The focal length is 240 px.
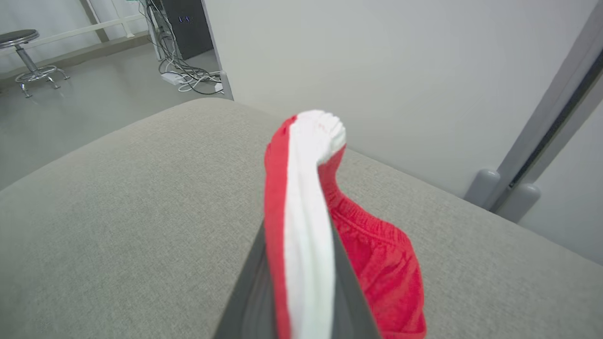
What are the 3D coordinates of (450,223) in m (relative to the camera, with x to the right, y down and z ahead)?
(0.160, 0.058, 0.250)

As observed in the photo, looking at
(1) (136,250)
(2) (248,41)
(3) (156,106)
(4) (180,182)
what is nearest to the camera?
(1) (136,250)

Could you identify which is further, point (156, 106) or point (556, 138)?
point (156, 106)

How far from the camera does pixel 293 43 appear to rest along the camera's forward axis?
636mm

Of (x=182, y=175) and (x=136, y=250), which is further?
(x=182, y=175)

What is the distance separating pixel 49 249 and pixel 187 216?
6.18 inches

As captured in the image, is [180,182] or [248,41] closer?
[180,182]

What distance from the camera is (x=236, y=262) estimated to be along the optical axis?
21.9cm

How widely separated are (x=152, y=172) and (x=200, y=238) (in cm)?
15.2

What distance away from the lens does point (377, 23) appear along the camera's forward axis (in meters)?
0.463

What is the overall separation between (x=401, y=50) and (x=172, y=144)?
0.461m

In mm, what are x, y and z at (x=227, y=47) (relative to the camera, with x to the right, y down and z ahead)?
(-273, -451, 854)

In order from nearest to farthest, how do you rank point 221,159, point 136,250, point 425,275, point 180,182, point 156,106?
point 425,275, point 136,250, point 180,182, point 221,159, point 156,106

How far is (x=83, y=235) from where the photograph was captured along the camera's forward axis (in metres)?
0.256

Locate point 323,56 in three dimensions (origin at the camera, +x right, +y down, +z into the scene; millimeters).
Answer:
(57, -287, 593)

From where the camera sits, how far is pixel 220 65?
0.954 meters

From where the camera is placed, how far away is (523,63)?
347mm

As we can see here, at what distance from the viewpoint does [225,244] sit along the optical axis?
0.235 m

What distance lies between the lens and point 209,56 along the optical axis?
72.37 inches

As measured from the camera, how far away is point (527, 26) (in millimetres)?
323

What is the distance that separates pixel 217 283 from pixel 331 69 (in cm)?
55.4

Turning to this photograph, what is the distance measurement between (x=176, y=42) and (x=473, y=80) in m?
1.954

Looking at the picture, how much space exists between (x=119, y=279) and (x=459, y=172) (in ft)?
1.991
